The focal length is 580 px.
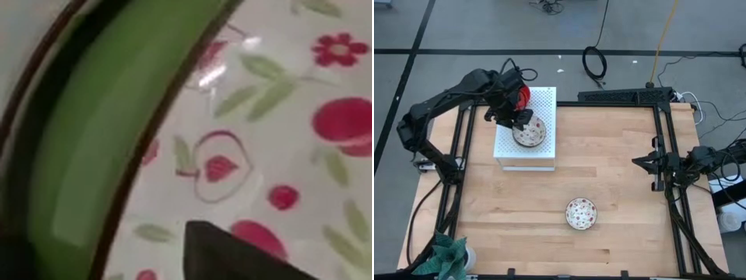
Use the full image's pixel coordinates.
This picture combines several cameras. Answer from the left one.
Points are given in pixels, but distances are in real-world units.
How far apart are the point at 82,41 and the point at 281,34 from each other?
2.32 inches

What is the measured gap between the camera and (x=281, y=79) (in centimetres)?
15.2

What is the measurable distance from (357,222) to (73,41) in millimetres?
97

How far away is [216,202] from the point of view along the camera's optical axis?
155 mm

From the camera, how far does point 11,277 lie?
0.081 meters

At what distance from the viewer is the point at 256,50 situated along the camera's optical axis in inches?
5.71

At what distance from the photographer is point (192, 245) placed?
0.103m

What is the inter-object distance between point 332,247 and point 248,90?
49 millimetres

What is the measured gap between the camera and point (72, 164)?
94mm

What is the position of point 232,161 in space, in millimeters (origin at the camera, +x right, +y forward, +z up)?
(11, 155, -6)

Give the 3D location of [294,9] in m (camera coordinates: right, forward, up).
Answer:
(0.023, 0.139, 0.029)

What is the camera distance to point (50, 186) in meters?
0.096

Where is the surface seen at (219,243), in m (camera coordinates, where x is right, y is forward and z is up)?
(0.005, 0.098, -0.017)

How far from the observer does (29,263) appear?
0.095 metres

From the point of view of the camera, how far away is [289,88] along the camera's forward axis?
15.4cm
